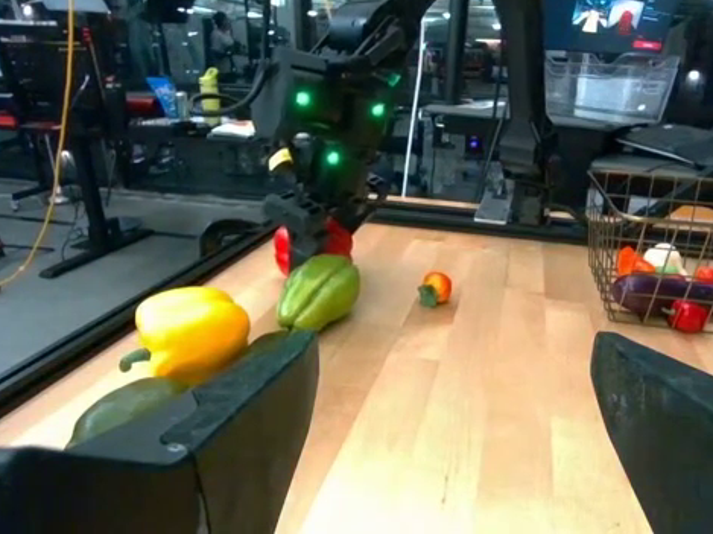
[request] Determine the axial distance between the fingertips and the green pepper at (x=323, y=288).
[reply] 332mm.
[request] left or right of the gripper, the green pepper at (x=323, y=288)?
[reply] Left.
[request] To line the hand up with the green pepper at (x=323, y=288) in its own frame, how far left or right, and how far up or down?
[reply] Left by 100mm, then down by 123mm.
